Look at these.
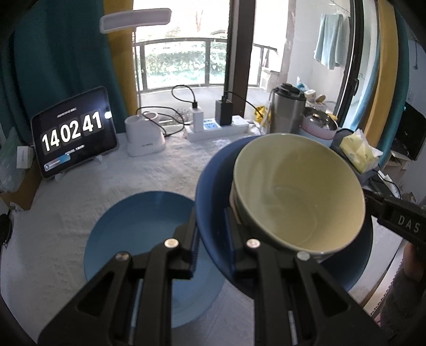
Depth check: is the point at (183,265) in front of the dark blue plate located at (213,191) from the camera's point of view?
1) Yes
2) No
1
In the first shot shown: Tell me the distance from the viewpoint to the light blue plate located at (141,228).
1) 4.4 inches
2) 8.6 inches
2
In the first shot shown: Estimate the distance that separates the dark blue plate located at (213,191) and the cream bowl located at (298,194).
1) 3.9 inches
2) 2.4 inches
1
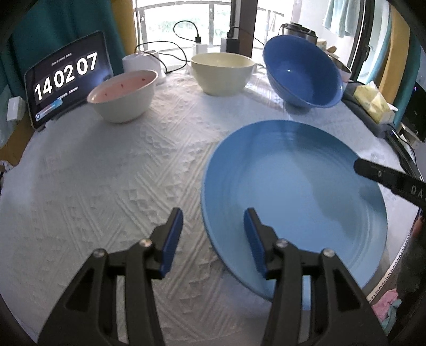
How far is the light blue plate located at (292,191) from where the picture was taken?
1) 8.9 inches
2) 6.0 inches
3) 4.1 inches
2
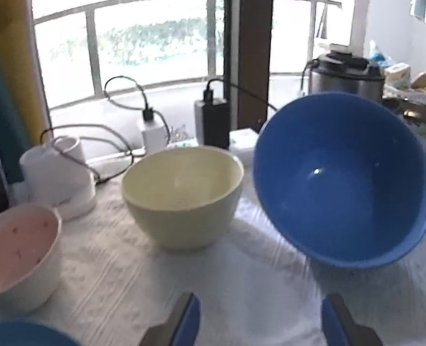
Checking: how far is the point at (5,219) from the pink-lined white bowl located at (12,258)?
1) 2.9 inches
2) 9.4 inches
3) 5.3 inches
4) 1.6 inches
4
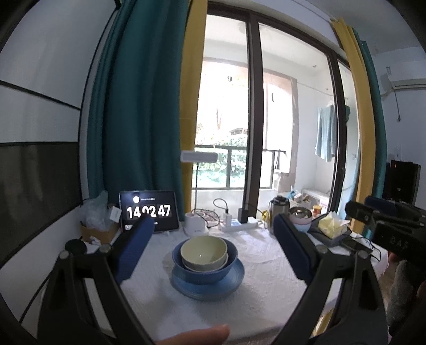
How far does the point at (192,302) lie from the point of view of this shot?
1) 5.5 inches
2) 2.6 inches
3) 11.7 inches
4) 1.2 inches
3
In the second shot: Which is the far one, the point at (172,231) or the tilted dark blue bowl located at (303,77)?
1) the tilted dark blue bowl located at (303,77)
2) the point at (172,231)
1
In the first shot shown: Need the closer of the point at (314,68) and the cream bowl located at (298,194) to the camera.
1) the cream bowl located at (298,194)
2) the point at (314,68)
1
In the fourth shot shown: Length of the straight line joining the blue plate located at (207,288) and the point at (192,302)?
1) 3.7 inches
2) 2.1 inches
2
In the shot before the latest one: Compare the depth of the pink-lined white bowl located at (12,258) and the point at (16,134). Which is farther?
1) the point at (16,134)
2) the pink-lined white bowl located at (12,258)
1
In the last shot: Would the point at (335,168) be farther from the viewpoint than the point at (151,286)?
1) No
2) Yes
2
